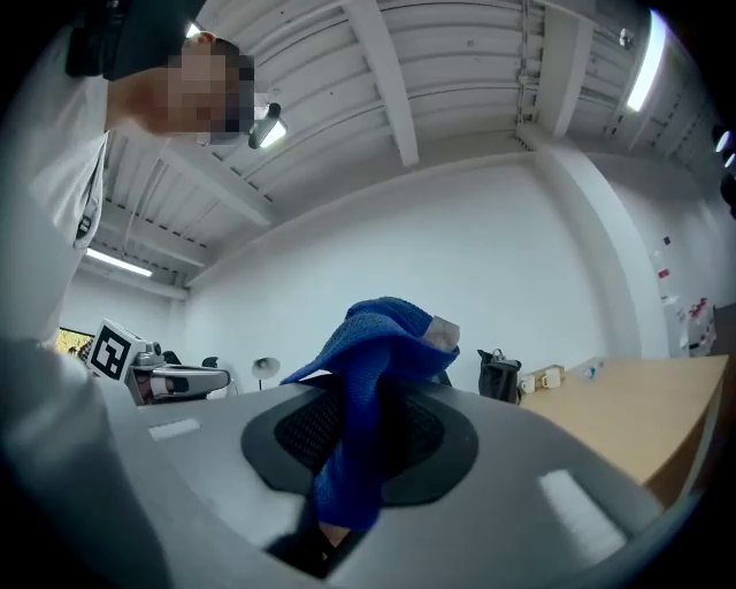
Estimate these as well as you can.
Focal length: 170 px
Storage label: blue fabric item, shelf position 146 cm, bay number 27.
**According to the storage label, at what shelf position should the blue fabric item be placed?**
The blue fabric item should be placed at the shelf position of 146 cm.

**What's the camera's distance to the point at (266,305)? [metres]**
1.58 m

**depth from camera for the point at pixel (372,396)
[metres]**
0.09 m

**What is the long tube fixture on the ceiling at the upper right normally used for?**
It is normally used for lighting a room.

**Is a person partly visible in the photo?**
Yes, one is.

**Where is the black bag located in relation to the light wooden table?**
Next to the table, to its left.

